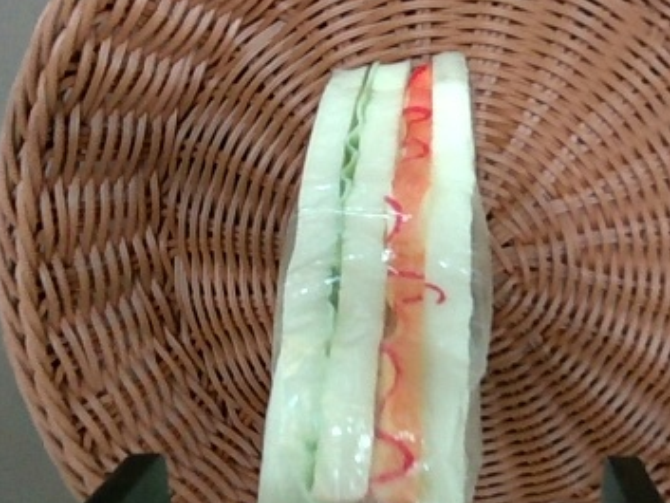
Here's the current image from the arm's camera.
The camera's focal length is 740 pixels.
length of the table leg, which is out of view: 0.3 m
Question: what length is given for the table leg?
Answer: 0.3 m

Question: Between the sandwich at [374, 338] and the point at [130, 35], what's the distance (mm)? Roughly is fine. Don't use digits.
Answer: one hundred twenty-nine millimetres

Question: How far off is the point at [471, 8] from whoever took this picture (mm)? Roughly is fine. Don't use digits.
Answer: two hundred forty-two millimetres

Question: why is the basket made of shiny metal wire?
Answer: it isn't metal wire, it's woven brown wicker.

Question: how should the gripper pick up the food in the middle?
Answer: grip it gently by its sides so the soft bread and filling don't get squashed.

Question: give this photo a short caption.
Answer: wrapped sandwich in a woven basket

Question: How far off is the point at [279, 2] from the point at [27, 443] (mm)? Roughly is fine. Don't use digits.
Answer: two hundred eight millimetres

